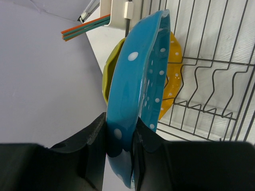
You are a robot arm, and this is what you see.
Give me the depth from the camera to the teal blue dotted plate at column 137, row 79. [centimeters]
10.2 centimeters or so.
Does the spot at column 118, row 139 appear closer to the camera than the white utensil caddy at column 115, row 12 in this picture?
yes
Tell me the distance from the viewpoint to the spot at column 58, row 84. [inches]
Maybe 16.8 inches.
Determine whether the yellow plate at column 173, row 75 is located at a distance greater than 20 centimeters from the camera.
yes
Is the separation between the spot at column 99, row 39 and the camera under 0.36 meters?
no
